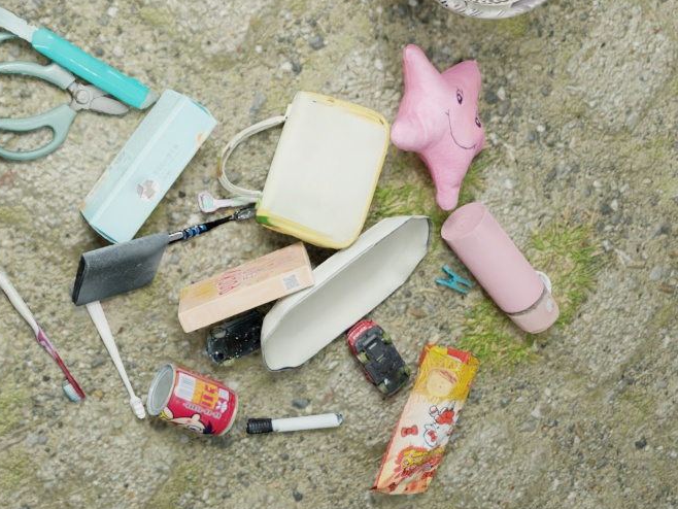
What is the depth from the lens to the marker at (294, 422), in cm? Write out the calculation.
Edges: (246, 426), (342, 420)
True size across the view: about 12.5 cm
Size in the image = sqrt((342 - 246)^2 + (426 - 420)^2) = 96 px
Focal length: about 950 px
Depth = focal length * true size / size in the image = 950 * 12.5 / 96 = 123.7 cm
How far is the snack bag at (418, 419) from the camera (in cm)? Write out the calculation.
Edges: (454, 348), (400, 494)
True size across the view: about 20.6 cm
Size in the image = sqrt((454 - 400)^2 + (494 - 348)^2) = 156 px
Depth = focal length * true size / size in the image = 950 * 20.6 / 156 = 125.4 cm
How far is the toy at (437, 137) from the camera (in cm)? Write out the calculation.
Edges: (468, 59), (443, 211)
True size across the view: about 18.1 cm
Size in the image = sqrt((468 - 443)^2 + (211 - 59)^2) = 154 px
Depth = focal length * true size / size in the image = 950 * 18.1 / 154 = 111.7 cm
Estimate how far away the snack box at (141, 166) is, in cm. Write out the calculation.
Edges: (195, 101), (97, 233)
True size across the view: about 17.9 cm
Size in the image = sqrt((195 - 97)^2 + (233 - 101)^2) = 164 px
Depth = focal length * true size / size in the image = 950 * 17.9 / 164 = 103.7 cm
